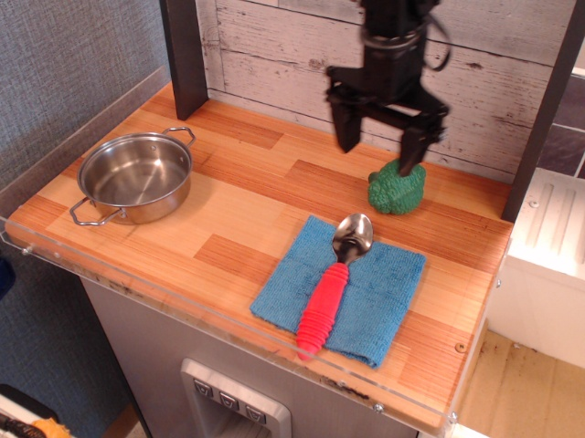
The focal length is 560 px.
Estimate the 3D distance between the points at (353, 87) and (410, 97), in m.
0.044
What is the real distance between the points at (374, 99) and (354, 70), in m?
0.038
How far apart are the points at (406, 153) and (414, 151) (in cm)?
0.9
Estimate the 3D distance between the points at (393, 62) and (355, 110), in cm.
6.6
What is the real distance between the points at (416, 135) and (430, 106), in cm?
2.3
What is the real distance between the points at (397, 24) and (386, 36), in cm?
1.3
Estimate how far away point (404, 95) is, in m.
0.404
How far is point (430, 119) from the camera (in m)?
0.402
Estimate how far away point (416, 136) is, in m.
0.402
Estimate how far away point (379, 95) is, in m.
0.404
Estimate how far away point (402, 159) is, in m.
0.425
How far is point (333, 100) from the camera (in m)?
0.433
